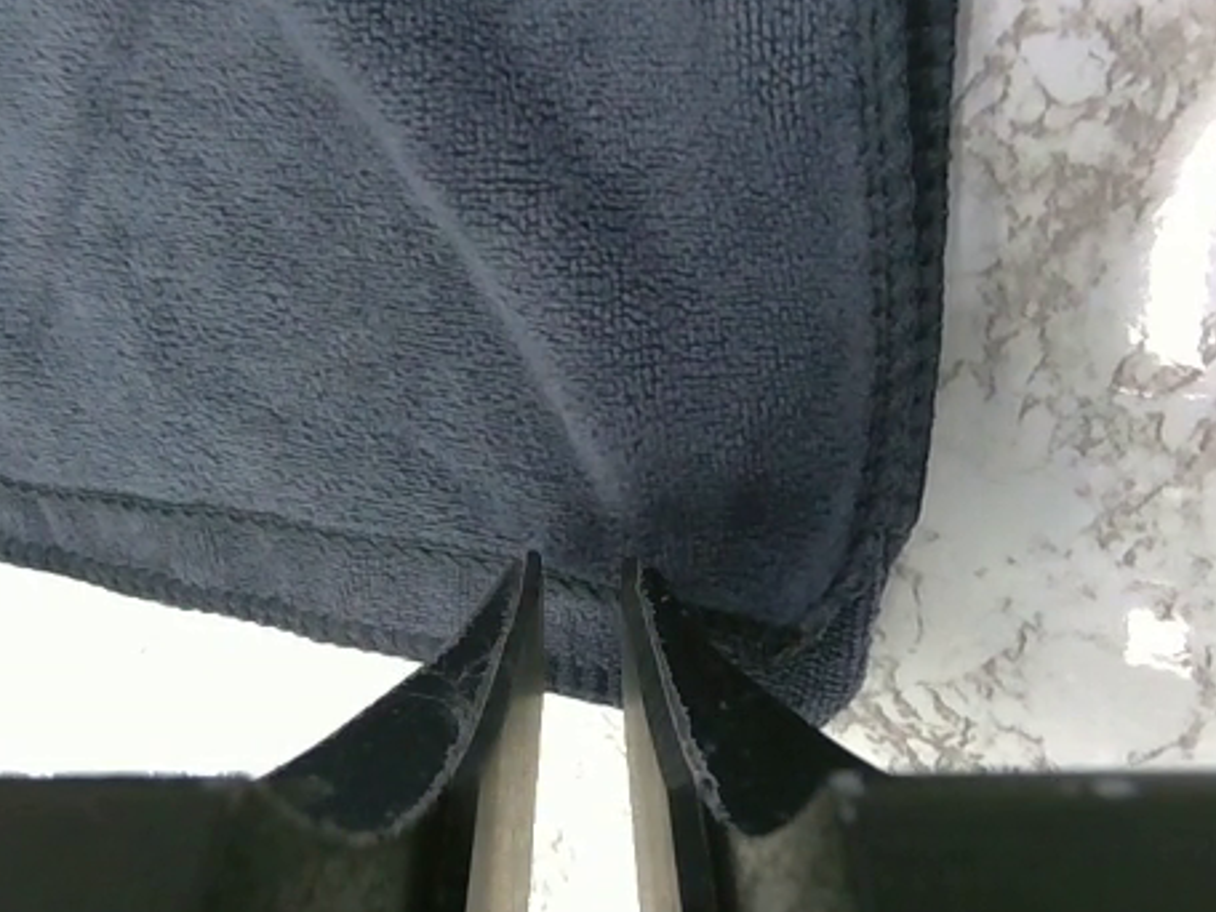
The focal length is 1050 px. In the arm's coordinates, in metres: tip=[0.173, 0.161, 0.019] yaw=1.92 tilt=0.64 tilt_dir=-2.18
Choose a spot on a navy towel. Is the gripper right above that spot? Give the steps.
Navy towel: pixel (292, 212)
Where the gripper would land: (595, 569)
Error right in the picture ≈ -0.049 m
Error up in the picture ≈ 0.050 m
Picture right, in the arm's axes = (cos(yaw), sin(yaw)) = (cos(1.92), sin(1.92)) = (-0.342, 0.940)
Picture up, in the arm's axes = (-sin(yaw), cos(yaw)) = (-0.940, -0.342)
Move = error right × picture right + error up × picture up = -0.049 × (-0.342, 0.940) + 0.050 × (-0.940, -0.342) = (-0.030, -0.063) m
Target = tip + move = (0.173, 0.161) + (-0.030, -0.063) = (0.143, 0.098) m
Distance to move = √((-0.030)² + (-0.063)²) = 0.070 m
Lined up (within 0.02 m)? 0.070 ≥ 0.02, so no
